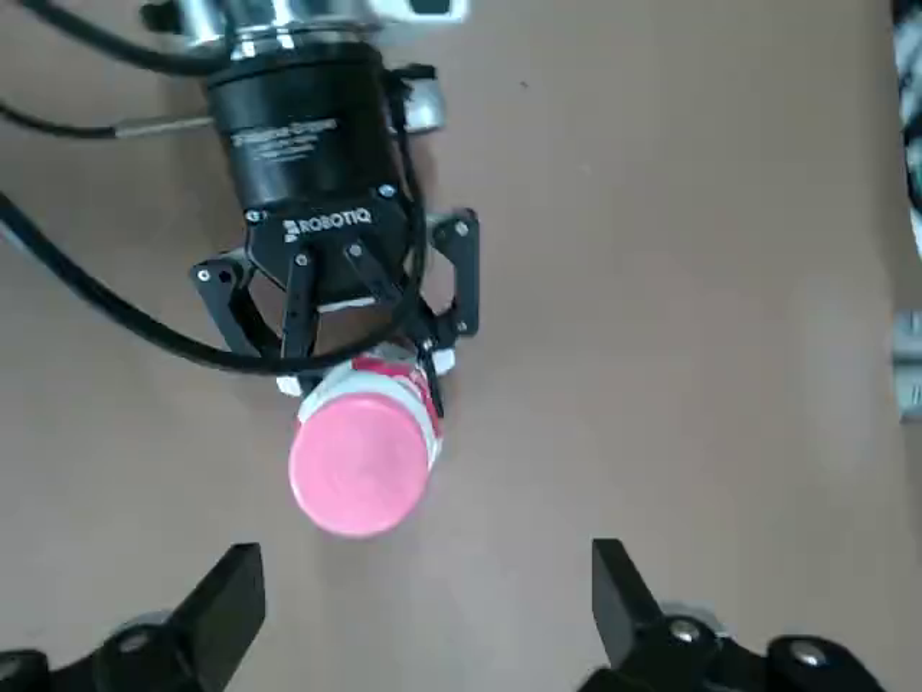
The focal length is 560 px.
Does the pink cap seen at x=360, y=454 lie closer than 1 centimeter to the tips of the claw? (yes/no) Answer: No.
